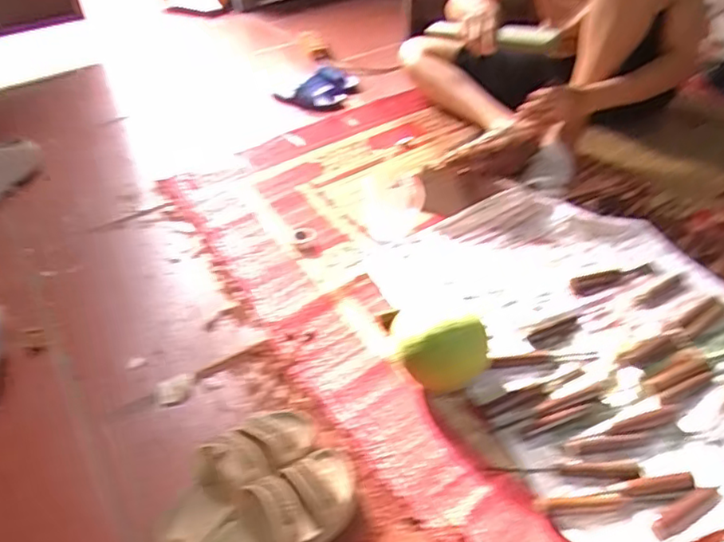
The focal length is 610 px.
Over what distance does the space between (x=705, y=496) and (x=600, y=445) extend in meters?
0.12

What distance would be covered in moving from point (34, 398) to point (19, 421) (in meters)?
0.04

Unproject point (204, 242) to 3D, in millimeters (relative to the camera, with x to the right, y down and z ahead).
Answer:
(-310, -56, 1196)

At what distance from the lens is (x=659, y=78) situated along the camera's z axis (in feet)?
3.86

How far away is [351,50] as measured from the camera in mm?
1971

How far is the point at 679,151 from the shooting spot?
1303 mm

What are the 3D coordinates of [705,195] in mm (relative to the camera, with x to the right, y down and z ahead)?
(664, -146, 1188)

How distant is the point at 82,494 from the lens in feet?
2.65

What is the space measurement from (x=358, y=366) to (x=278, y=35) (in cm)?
145.0

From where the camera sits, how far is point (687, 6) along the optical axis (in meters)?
1.14

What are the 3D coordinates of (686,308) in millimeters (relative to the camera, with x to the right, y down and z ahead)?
(507, 58, 955)

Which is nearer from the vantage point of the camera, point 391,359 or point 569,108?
point 391,359

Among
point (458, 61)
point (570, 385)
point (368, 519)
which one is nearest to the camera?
point (368, 519)

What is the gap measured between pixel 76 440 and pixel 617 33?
117.7 centimetres

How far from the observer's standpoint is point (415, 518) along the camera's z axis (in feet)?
2.39

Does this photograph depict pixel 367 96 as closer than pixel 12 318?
No

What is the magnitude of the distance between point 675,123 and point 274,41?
121.5 cm

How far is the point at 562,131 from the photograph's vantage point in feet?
4.14

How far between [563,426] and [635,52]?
776 mm

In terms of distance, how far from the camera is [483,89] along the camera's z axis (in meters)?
1.47

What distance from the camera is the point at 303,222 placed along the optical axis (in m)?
1.21

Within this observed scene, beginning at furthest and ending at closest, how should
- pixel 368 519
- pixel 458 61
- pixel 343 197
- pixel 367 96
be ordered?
1. pixel 367 96
2. pixel 458 61
3. pixel 343 197
4. pixel 368 519

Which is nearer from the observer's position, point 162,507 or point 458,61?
point 162,507
